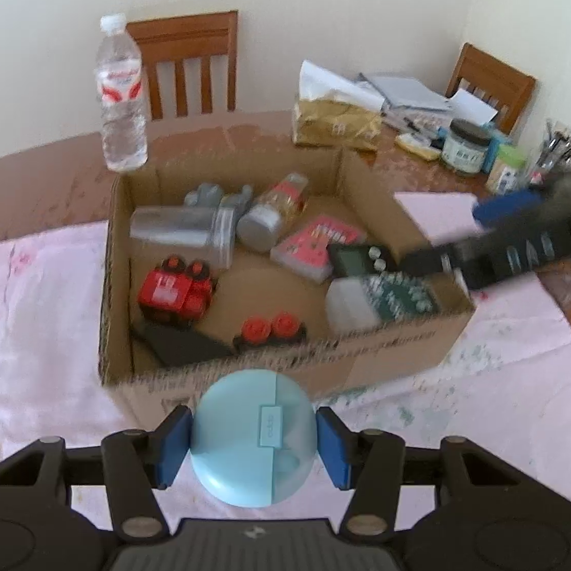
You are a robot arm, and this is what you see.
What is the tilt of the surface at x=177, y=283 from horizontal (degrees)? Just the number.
8
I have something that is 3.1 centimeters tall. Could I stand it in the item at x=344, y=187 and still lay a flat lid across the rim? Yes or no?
Yes
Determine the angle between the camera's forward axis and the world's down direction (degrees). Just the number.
44
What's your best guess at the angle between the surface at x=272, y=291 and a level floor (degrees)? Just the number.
3
